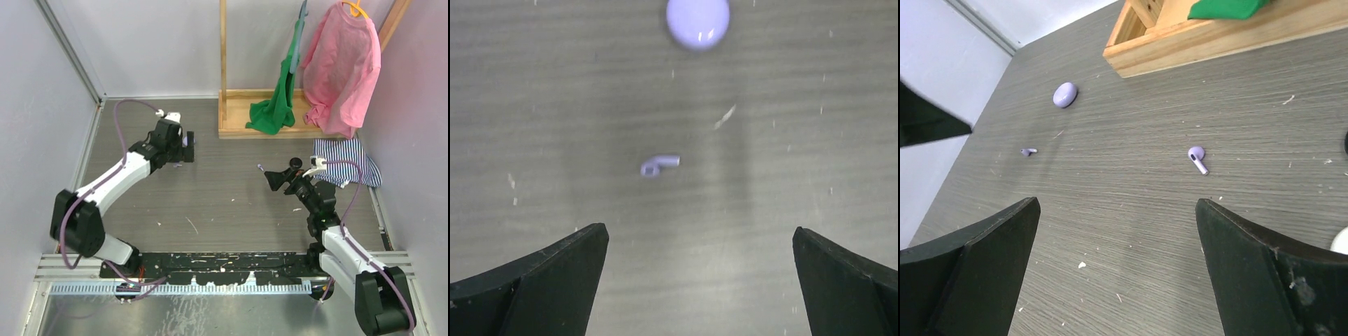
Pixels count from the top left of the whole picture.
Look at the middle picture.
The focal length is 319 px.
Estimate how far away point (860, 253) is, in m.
0.288
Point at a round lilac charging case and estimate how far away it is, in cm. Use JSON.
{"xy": [697, 18], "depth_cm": 23.7}
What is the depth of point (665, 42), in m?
0.257
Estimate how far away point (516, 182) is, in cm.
26.2
